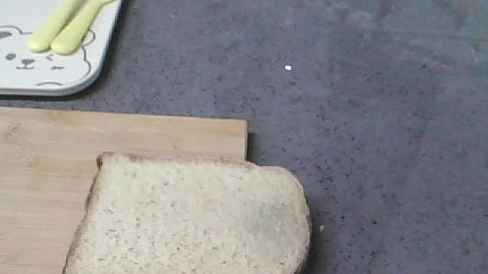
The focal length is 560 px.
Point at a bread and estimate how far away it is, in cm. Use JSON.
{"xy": [183, 233], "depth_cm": 32.5}
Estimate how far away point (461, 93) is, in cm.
45.9
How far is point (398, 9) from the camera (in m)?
0.55
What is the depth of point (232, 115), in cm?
44.7
